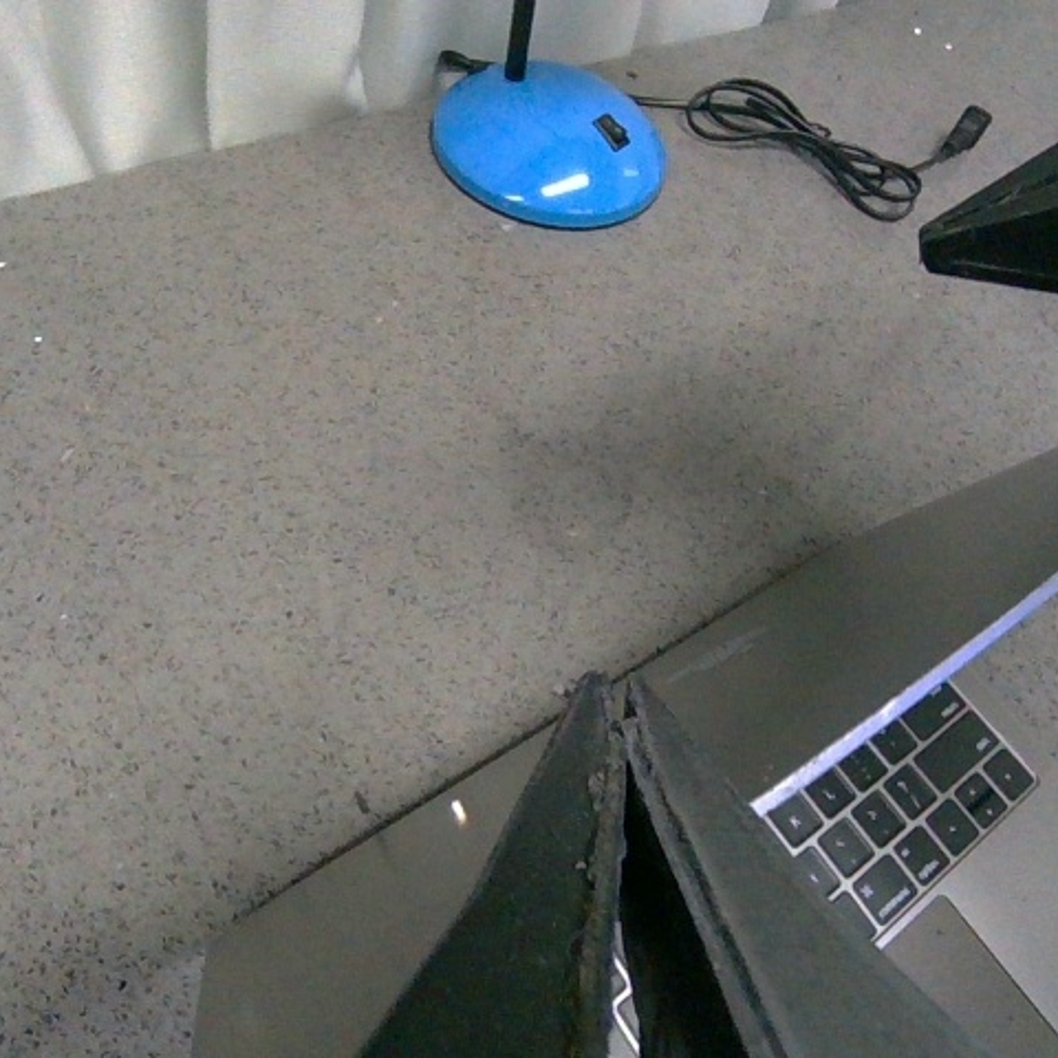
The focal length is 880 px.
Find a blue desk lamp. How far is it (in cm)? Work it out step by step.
Location: (541, 142)
Edge pixels: (477, 73), (622, 221)
Span in pixels = sqrt((622 - 477)^2 + (221 - 73)^2) = 207 px
True span ≈ 12.6 cm
Distance = focal length * true span / span in pixels = 880 * 12.6 / 207 = 53.6 cm
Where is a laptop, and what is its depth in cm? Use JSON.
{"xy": [898, 781], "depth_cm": 34.0}
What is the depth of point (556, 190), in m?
0.49
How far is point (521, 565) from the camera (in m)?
0.37
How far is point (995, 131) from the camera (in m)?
0.64
